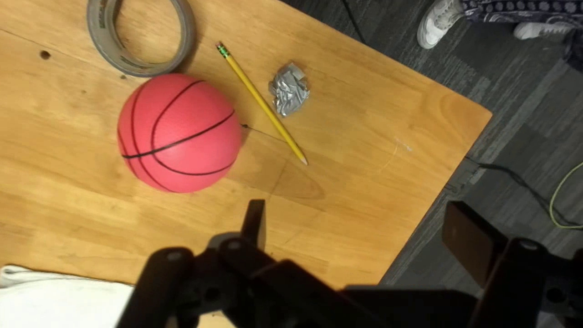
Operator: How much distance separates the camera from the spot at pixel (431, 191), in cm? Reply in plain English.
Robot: From the lens, the spot at pixel (431, 191) is about 48.9cm away.
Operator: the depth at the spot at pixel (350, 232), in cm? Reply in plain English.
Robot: The z-distance from the camera to the spot at pixel (350, 232) is 50.4cm.
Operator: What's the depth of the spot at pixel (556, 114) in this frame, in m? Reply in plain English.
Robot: The range from the camera to the spot at pixel (556, 114) is 1.541m.
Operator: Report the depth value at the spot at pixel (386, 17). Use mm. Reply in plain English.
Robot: The estimated depth of the spot at pixel (386, 17) from the camera is 1257mm.
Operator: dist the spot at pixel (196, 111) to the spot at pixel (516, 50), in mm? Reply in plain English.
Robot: The Euclidean distance from the spot at pixel (196, 111) to the spot at pixel (516, 50) measures 1545mm.
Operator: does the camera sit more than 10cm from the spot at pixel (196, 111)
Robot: yep
